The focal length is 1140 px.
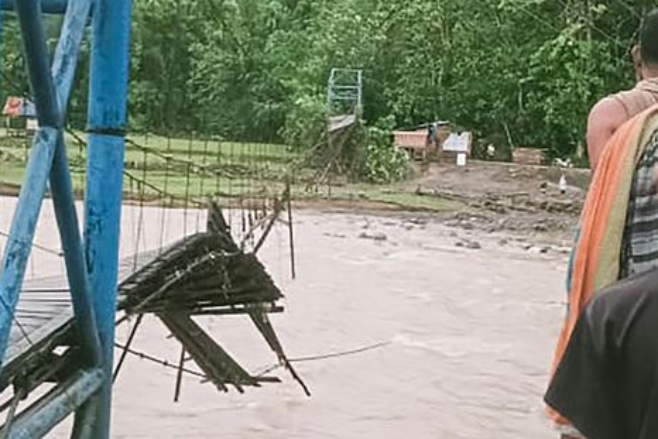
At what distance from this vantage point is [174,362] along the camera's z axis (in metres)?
9.52

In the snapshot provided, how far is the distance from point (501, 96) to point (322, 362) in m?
19.8

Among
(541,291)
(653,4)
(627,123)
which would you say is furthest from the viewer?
(653,4)

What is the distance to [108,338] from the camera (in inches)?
148

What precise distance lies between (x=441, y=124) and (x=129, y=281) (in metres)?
25.3

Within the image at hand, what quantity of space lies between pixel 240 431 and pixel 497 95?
73.1 ft

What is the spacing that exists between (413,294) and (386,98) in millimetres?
17472

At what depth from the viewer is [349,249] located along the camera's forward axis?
1762cm

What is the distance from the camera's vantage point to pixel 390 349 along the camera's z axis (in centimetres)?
1084

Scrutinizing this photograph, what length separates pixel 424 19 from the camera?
29508 millimetres

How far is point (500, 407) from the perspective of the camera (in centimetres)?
894

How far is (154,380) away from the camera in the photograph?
349 inches

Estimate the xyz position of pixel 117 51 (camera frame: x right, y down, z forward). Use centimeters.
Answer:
(-68, -54, 361)

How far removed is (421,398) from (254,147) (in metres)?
15.3

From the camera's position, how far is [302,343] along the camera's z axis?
430 inches

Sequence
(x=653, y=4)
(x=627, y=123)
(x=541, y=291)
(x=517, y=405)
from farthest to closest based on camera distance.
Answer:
(x=653, y=4) → (x=541, y=291) → (x=517, y=405) → (x=627, y=123)

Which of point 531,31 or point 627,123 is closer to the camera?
point 627,123

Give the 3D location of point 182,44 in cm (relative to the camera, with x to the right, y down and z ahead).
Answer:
(-312, -375, 2406)

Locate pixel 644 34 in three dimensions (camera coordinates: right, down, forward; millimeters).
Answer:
(772, -454, 2823)

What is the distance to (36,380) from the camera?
3.30 meters

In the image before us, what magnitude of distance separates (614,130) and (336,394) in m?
6.45

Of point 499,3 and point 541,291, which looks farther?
point 499,3
